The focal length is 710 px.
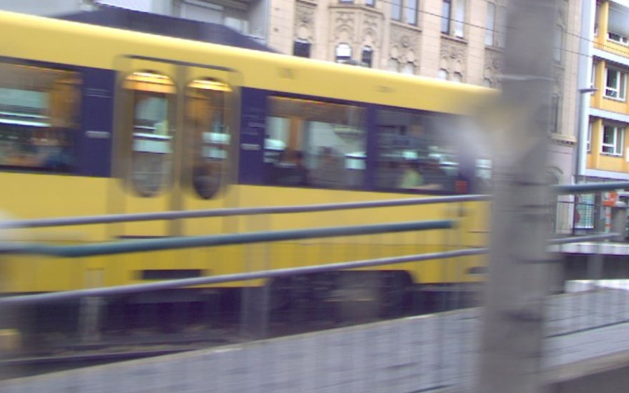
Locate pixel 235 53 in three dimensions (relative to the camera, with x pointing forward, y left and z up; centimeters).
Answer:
(917, 101, 177)

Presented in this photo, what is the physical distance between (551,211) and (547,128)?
1.28 feet

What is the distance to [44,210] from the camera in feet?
26.5

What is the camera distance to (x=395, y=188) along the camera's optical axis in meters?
10.3

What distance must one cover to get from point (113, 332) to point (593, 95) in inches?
1497

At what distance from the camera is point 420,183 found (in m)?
11.3

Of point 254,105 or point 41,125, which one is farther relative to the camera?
point 254,105

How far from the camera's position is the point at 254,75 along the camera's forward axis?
921 cm

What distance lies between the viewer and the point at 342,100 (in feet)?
32.3

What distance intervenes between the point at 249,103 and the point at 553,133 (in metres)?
6.33

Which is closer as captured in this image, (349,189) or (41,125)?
(41,125)

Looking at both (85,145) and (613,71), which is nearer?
(85,145)

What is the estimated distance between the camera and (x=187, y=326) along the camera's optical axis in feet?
30.6

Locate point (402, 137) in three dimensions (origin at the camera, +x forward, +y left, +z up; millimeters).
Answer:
(10370, -1297, 833)

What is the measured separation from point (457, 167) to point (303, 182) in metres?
2.69

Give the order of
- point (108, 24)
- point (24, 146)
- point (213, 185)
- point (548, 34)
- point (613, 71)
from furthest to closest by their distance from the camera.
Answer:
point (613, 71)
point (213, 185)
point (108, 24)
point (24, 146)
point (548, 34)

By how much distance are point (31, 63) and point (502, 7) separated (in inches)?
243

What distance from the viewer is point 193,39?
9279 mm

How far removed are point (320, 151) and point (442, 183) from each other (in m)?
2.08

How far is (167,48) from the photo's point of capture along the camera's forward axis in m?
8.71

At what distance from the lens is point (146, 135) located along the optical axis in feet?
28.2

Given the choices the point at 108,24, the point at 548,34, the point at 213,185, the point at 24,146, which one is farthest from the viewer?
the point at 213,185

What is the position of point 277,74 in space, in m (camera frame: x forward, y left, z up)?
(9.38, 0.48, 1.55)
